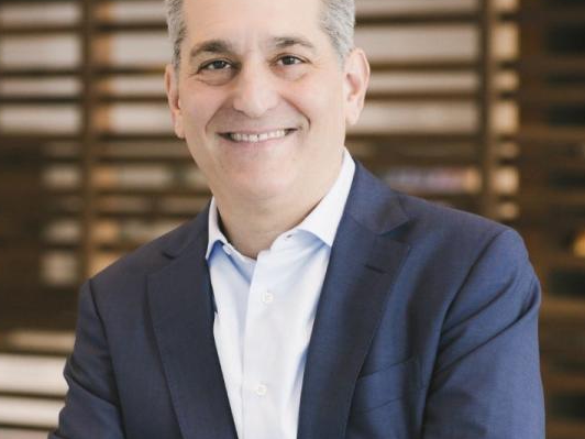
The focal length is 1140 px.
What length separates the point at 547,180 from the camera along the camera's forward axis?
2.73 metres

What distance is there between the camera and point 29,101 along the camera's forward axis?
3058 mm

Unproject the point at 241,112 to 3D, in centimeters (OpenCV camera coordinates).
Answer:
(-7, -14, 146)

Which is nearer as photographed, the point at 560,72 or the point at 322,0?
the point at 322,0

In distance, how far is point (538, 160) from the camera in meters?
2.70

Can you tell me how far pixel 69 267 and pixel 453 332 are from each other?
1.84 metres

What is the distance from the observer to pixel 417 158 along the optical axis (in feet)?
9.08

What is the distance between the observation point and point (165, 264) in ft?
5.37

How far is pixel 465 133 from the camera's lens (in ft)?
9.02

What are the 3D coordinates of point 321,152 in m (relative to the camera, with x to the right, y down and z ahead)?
(0.04, -0.09, 1.51)

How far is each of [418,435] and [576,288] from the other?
5.57 feet

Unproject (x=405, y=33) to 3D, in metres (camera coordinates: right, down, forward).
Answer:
(0.39, -0.65, 4.02)

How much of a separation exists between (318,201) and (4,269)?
5.78ft

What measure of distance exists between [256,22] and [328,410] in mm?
502

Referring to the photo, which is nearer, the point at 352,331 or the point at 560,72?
the point at 352,331

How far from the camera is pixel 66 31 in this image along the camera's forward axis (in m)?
3.04

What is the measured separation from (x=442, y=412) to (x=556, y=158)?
4.52ft

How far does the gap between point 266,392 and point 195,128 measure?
360 millimetres

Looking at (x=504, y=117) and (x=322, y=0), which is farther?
(x=504, y=117)

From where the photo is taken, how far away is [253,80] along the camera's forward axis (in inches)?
56.9

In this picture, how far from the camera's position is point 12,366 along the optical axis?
123 inches
